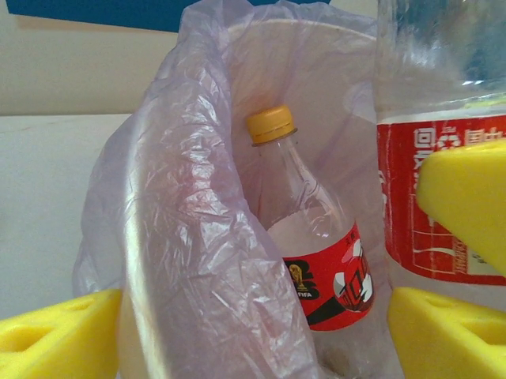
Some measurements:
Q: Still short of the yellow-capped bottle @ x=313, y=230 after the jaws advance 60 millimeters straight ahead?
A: yes
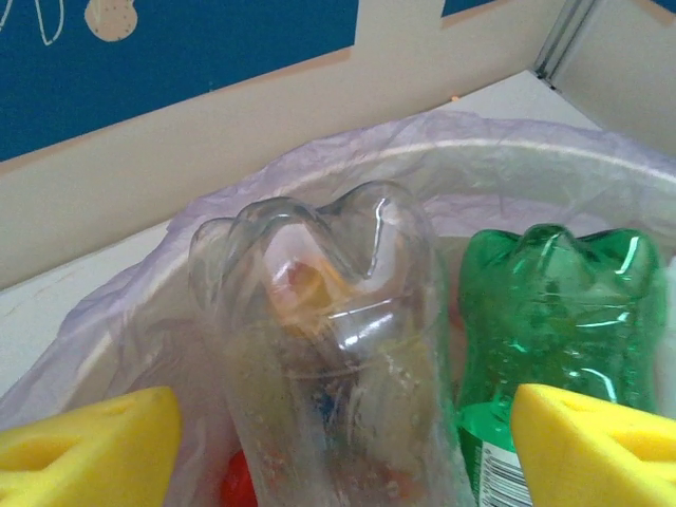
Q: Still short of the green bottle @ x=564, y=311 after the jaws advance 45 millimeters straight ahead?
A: no
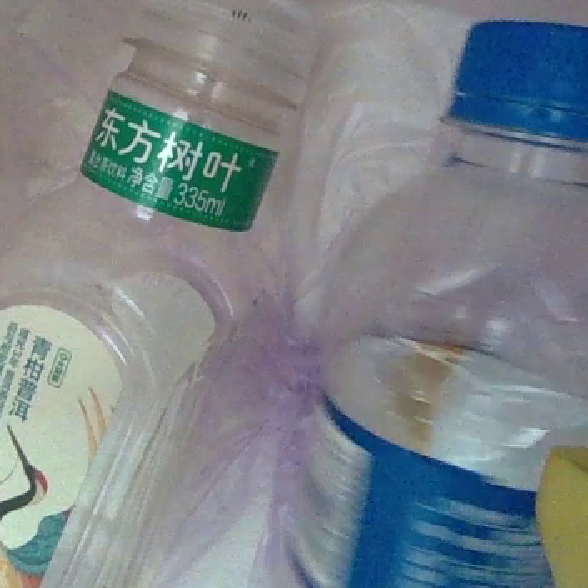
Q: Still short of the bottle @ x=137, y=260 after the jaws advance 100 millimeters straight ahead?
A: no
